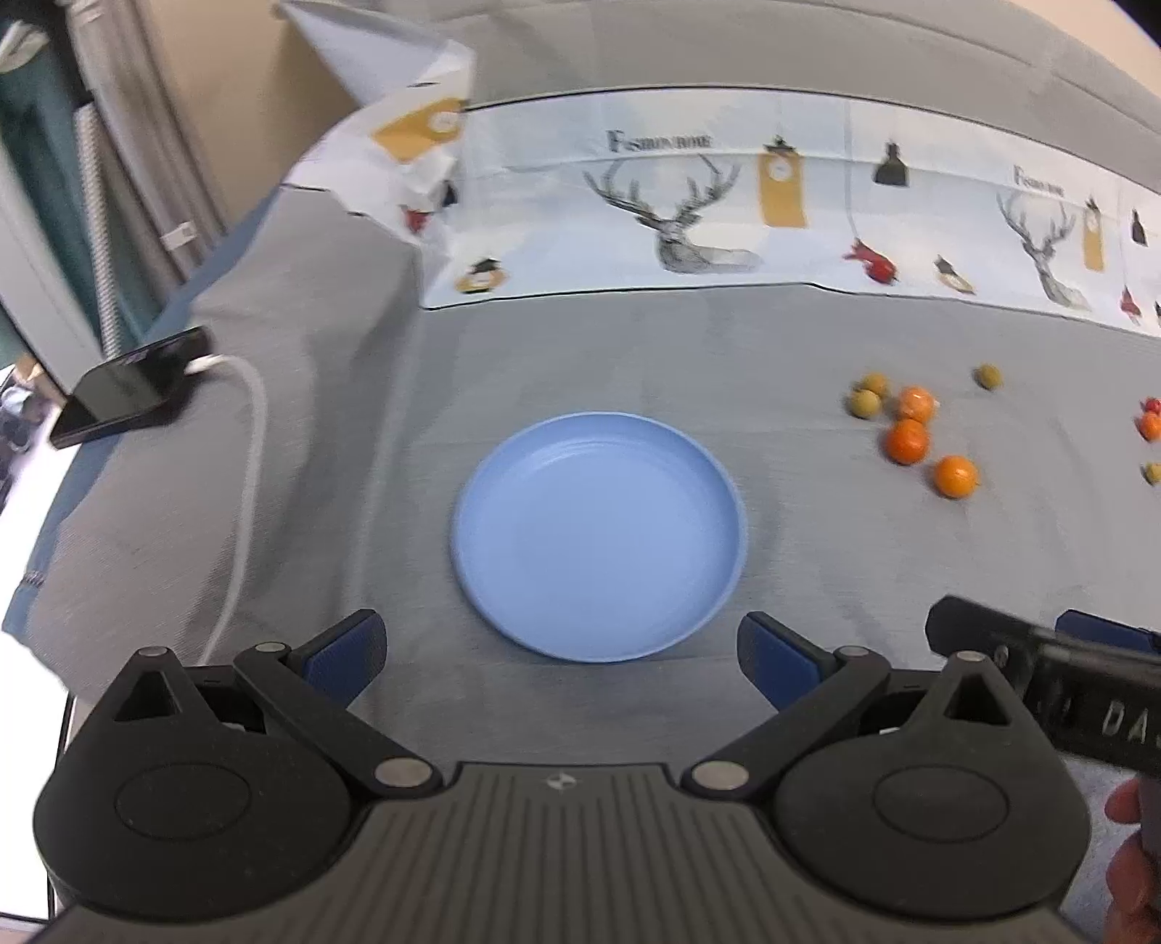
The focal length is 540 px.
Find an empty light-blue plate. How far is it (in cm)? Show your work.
Pixel: (507, 508)
Edge pixels: (450, 538), (746, 538)
Apparent size = 746 - 450 = 296 px
Physical size ≈ 19.3 cm
Distance = focal length · physical size / apparent size = 540 · 19.3 / 296 = 35.2 cm
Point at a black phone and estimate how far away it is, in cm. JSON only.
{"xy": [122, 396], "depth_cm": 25.0}
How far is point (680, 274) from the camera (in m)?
0.542
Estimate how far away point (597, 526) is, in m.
0.369
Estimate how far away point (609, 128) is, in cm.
52.9
